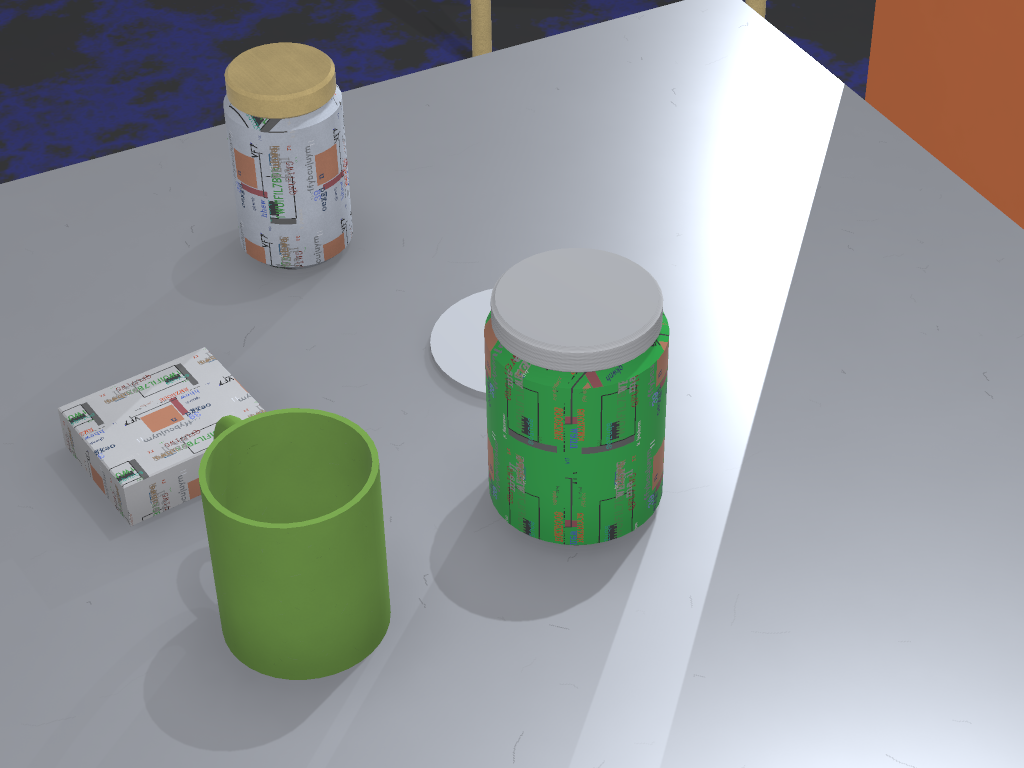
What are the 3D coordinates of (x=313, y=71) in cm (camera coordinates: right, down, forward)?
(-10.9, -17.2, 110.6)

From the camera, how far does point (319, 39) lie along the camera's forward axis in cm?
293.5

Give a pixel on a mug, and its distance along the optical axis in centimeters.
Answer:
(297, 570), 87.4 centimeters

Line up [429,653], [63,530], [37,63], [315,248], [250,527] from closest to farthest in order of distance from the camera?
[250,527]
[429,653]
[63,530]
[315,248]
[37,63]

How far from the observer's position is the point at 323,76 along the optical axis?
1102mm

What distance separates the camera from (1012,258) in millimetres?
1160

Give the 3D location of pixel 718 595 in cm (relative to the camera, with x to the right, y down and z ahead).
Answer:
(9.8, 10.1, 95.5)

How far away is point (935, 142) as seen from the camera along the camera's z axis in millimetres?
1487

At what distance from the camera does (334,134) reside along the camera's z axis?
1.118 meters

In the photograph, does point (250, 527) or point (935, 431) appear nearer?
point (250, 527)

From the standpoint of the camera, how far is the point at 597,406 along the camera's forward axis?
0.920 m

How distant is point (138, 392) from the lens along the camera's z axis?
1037 mm

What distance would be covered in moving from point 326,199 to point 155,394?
168 millimetres

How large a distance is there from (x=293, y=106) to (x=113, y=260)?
6.32 inches

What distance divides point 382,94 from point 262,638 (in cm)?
50.8

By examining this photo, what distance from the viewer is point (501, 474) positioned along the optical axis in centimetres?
97.3

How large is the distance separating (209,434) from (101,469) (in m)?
0.056

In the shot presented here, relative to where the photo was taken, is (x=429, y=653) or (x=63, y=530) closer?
(x=429, y=653)
